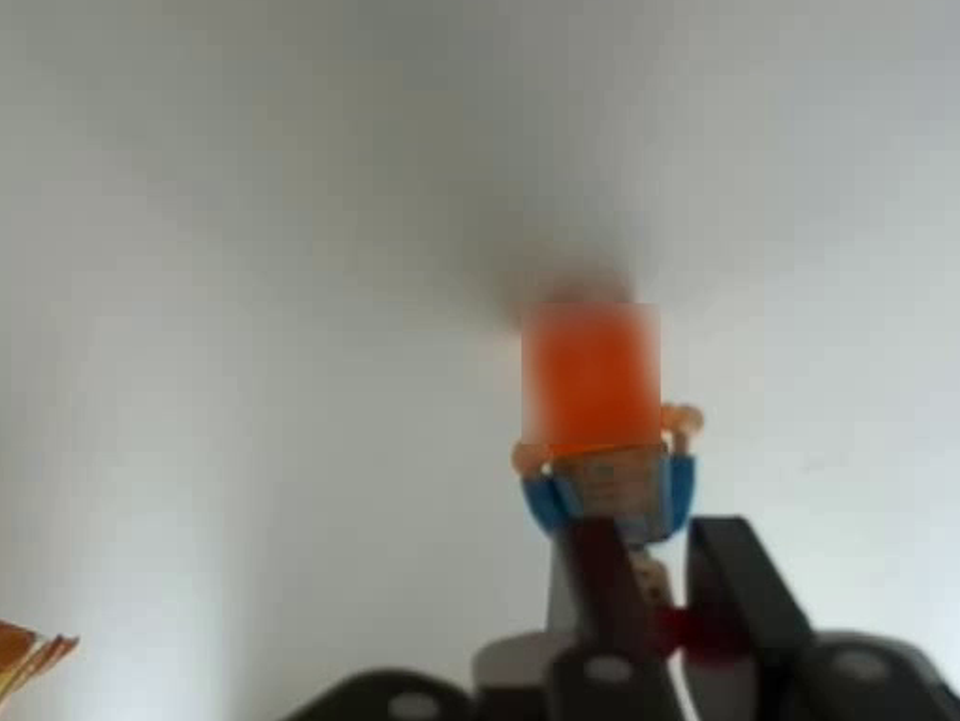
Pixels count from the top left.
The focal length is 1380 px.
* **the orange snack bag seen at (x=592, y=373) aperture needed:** 1.7 cm
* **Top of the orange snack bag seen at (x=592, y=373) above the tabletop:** 2.3 cm
